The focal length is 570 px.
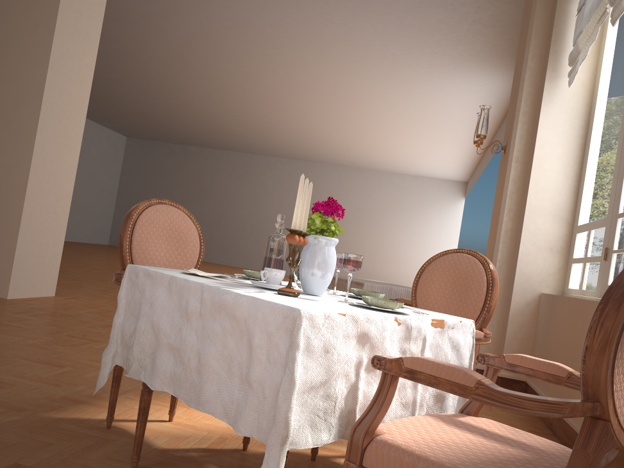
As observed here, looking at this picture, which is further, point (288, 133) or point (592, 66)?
point (288, 133)

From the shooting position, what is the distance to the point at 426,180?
61.8 feet

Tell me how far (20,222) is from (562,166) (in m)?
4.48

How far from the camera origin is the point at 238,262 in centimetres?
1981

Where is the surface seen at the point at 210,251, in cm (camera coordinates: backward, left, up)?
(-2003, 359, -62)

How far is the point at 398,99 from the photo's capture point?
425 inches

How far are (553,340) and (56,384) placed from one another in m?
2.91

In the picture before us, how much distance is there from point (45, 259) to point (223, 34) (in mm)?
5077

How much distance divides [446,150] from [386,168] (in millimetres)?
4060

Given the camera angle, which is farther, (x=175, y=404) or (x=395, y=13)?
(x=395, y=13)

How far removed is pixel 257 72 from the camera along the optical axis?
418 inches

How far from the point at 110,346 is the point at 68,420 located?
2.41 feet

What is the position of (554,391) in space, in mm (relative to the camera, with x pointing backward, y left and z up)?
(-3412, -1462, -950)

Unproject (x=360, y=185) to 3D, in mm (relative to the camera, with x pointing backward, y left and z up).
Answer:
(-19221, -1625, 1634)

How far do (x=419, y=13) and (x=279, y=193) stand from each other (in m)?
12.9

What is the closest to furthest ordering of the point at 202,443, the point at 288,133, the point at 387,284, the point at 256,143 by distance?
the point at 202,443, the point at 387,284, the point at 288,133, the point at 256,143

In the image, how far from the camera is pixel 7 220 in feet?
16.3

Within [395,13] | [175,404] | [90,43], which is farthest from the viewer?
[395,13]

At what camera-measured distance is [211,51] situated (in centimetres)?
986

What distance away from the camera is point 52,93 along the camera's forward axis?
16.8ft

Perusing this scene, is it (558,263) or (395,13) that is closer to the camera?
(558,263)

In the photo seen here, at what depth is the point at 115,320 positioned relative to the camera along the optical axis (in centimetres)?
173

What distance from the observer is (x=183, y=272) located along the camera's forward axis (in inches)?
70.3
